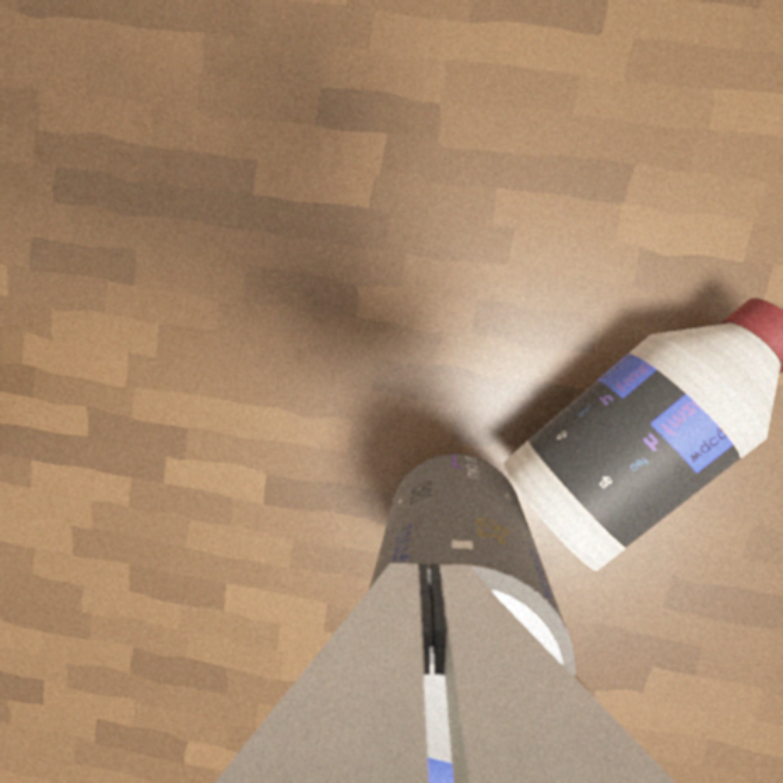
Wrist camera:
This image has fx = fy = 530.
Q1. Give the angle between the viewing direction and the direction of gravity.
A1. approx. 11 deg

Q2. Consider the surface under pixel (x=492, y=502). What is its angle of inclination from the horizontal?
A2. approx. 90 deg

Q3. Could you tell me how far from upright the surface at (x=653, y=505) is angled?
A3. approx. 65 deg

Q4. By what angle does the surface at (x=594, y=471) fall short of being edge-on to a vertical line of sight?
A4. approx. 65 deg

